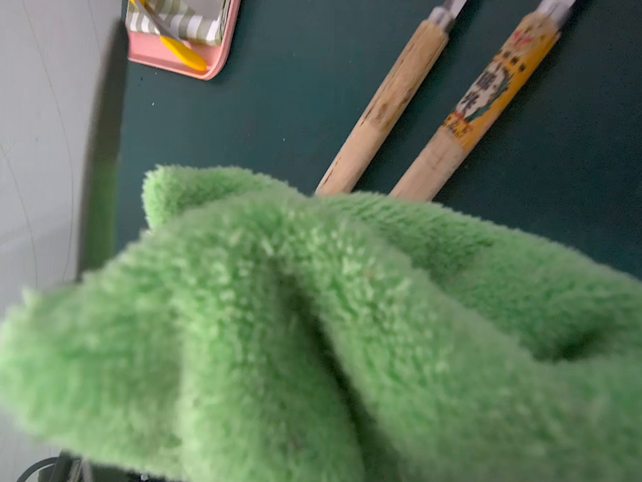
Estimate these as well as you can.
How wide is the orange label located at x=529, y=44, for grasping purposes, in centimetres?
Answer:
The estimated width of the orange label located at x=529, y=44 is 2.1 cm.
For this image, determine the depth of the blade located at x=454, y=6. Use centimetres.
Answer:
From the lens, the blade located at x=454, y=6 is about 20.9 cm away.
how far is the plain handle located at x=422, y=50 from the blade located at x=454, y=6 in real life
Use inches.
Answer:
The actual distance between the blade located at x=454, y=6 and the plain handle located at x=422, y=50 is close to 1.3 in.
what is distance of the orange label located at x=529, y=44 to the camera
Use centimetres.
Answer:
From the lens, the orange label located at x=529, y=44 is about 17.3 cm away.
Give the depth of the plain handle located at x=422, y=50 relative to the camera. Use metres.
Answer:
The estimated depth of the plain handle located at x=422, y=50 from the camera is 0.210 m.
